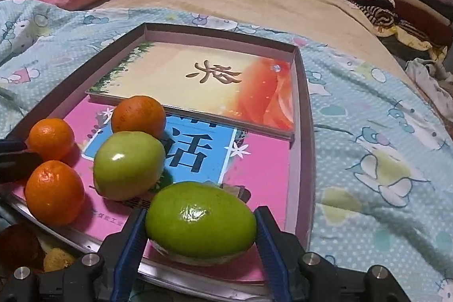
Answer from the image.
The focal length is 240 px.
Prompt: how long the green fruit is?
(1) 0.076 m (2) 0.050 m
Response: (2) 0.050 m

